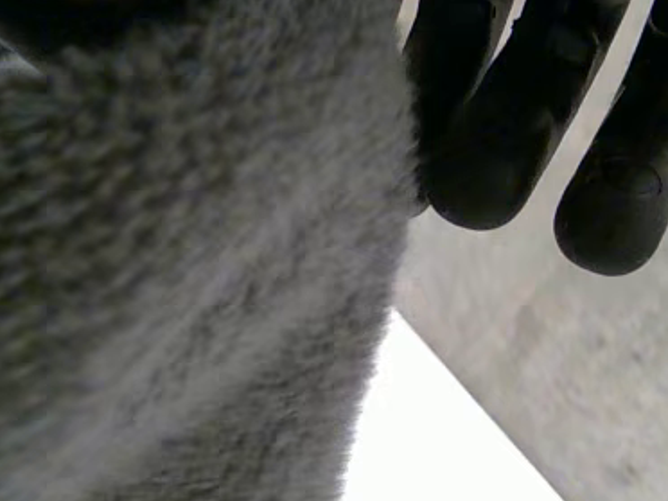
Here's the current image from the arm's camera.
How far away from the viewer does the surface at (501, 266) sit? Looks like 80.8 cm.
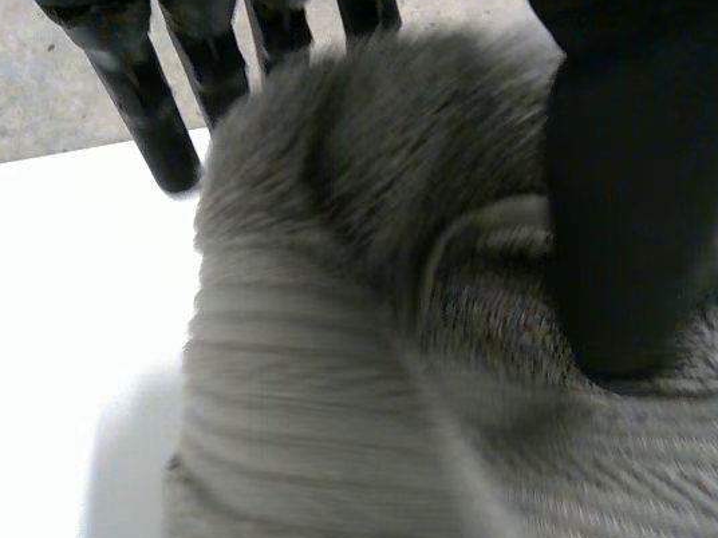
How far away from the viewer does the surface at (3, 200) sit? Looks like 45.6 cm.
